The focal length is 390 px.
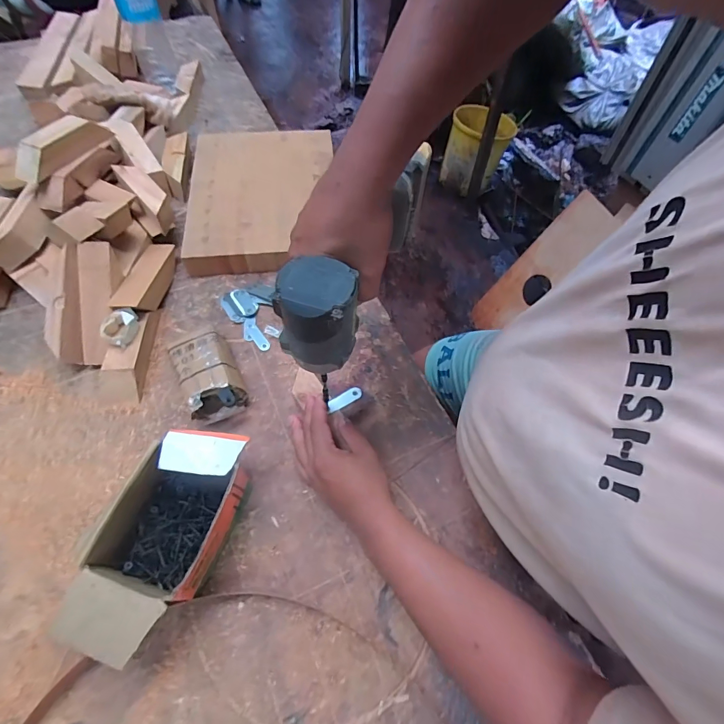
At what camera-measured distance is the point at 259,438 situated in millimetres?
498

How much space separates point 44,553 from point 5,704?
12.7 centimetres

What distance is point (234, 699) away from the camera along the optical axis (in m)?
0.366

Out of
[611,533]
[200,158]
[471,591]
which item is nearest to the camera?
[611,533]

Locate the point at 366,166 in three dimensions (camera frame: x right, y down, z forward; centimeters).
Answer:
(0.3, -13.2, 26.6)

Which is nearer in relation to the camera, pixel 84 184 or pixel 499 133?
pixel 84 184

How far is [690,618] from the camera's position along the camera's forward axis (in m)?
0.155

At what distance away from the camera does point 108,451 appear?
1.593ft

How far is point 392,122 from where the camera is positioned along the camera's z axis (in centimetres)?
25.2

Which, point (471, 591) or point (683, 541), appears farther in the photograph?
point (471, 591)

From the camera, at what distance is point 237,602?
1.330 feet

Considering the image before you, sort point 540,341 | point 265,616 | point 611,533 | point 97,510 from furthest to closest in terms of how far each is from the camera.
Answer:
1. point 97,510
2. point 265,616
3. point 540,341
4. point 611,533

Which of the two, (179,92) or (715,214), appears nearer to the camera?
(715,214)

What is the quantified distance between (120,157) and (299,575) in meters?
0.723

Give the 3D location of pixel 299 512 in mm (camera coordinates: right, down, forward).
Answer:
(-73, 174, 455)

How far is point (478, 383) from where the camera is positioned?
36.4 centimetres

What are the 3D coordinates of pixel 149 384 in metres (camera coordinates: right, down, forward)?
(-0.288, 0.031, 0.531)

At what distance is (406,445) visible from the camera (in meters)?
0.495

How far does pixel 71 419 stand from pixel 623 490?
591mm

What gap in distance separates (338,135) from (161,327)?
231.8 centimetres

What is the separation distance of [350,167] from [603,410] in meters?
0.220

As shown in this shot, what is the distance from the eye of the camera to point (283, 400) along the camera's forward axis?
20.68 inches

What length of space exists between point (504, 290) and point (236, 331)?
46.35 inches
